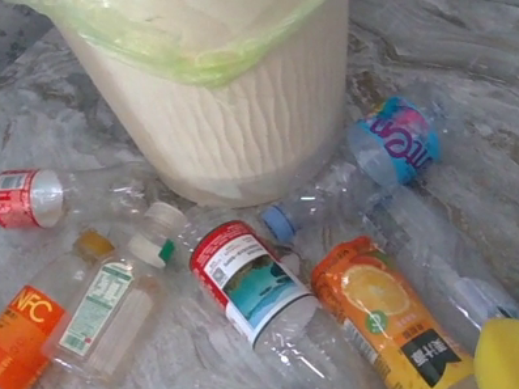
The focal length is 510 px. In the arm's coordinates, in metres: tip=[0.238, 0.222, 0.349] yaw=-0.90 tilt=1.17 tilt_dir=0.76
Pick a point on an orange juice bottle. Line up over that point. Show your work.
Orange juice bottle: at (391, 328)
Spot straight below the gripper: below the image
Gap right in the image: about 0.058 m
Gap up in the image: about 0.105 m
Image right, in the arm's axes = (cos(yaw), sin(yaw)) = (cos(-0.90), sin(-0.90)) = (0.622, -0.783)
Image up, in the arm's axes = (-sin(yaw), cos(yaw)) = (0.783, 0.622)
Move = gap right * image right + gap up * image up = 0.058 * (0.622, -0.783) + 0.105 * (0.783, 0.622) = (0.118, 0.020) m
New position = tip + move = (0.238, 0.222) + (0.118, 0.020) = (0.356, 0.242) m
Distance to move = sqrt(0.118^2 + 0.020^2) = 0.120 m
Lined up already (within 0.02 m)? 0.120 >= 0.02, so no
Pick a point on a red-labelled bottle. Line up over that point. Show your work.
Red-labelled bottle: at (251, 283)
Spot straight below the gripper: below the image
Gap right in the image: about -0.037 m
Gap up in the image: about 0.148 m
Image right, in the arm's axes = (cos(yaw), sin(yaw)) = (cos(-0.90), sin(-0.90)) = (0.622, -0.783)
Image up, in the arm's axes = (-sin(yaw), cos(yaw)) = (0.783, 0.622)
Move = gap right * image right + gap up * image up = -0.037 * (0.622, -0.783) + 0.148 * (0.783, 0.622) = (0.093, 0.121) m
New position = tip + move = (0.238, 0.222) + (0.093, 0.121) = (0.331, 0.343) m
Distance to move = sqrt(0.093^2 + 0.121^2) = 0.153 m
Lined up already (within 0.02 m)? 0.153 >= 0.02, so no
